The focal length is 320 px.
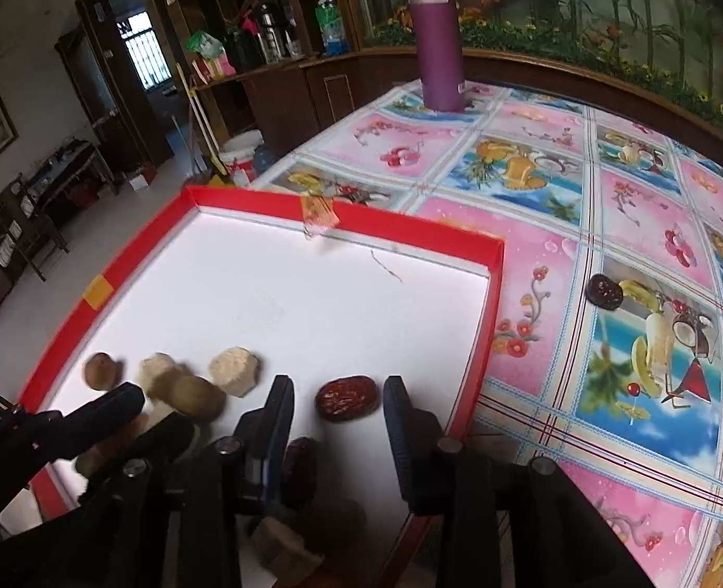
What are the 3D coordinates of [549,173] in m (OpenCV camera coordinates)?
(0.181, -0.115, 0.254)

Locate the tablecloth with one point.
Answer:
[628, 210]

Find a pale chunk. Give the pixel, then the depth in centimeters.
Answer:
[285,549], 7.5 centimeters

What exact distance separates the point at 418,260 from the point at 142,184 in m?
3.287

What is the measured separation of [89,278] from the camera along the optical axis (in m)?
1.629

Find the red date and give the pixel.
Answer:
[346, 399]

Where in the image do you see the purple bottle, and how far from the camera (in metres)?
(438, 38), 0.303 metres

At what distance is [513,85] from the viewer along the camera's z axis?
1.440 ft

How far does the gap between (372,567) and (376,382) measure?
0.284 feet

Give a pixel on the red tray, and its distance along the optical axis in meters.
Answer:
(410,231), 0.189 meters

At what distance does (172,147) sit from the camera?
299.3cm

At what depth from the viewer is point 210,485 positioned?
5.8cm

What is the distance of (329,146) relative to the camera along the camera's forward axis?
1.060 ft

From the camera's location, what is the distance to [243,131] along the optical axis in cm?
178.8

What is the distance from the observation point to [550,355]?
147 mm

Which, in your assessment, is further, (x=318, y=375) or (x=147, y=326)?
(x=147, y=326)

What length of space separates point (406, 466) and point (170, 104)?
4683 millimetres

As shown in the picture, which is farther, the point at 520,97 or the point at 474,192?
the point at 520,97

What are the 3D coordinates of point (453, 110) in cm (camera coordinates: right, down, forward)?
(13.1, -25.1, 37.6)

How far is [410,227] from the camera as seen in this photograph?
0.187 m

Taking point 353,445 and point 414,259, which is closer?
point 353,445

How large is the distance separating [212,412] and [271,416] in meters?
0.068
